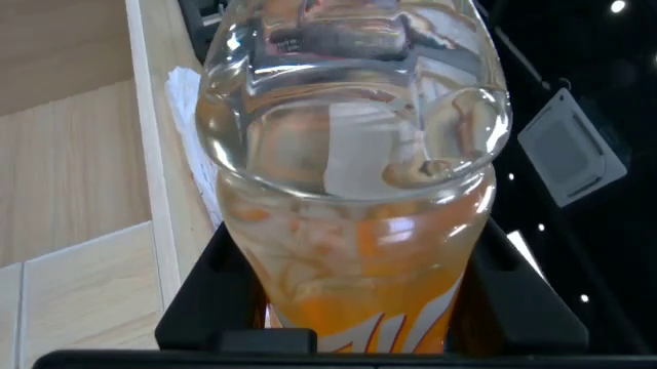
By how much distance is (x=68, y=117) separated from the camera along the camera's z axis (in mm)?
1017

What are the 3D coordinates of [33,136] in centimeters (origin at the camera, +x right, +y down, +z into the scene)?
(-86.2, -13.8, 98.9)

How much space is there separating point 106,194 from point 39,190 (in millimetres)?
190

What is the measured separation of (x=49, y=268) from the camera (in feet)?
1.089

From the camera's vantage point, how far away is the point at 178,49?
2.011 ft

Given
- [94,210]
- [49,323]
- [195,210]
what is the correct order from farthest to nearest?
1. [94,210]
2. [195,210]
3. [49,323]

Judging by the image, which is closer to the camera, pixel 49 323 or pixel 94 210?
pixel 49 323

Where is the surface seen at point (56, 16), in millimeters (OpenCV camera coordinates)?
(-681, -422, 851)

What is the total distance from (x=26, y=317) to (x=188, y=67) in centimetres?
49.1

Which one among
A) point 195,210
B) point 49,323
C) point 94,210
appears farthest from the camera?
point 94,210

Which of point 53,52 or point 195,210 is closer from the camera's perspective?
point 195,210

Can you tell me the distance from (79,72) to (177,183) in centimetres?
87.5

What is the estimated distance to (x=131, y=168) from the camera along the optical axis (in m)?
0.932

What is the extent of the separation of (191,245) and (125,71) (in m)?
0.899

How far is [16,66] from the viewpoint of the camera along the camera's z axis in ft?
3.011

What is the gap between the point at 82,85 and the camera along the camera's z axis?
3.370 ft

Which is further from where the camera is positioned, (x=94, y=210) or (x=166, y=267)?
(x=94, y=210)

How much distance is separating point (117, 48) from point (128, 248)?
2.898ft

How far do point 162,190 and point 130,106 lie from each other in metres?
0.774

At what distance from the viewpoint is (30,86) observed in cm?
97.6

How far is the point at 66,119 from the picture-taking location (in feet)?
3.326

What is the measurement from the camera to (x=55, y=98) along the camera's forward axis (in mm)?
1034

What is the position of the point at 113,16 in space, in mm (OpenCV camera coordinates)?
(-569, -446, 897)
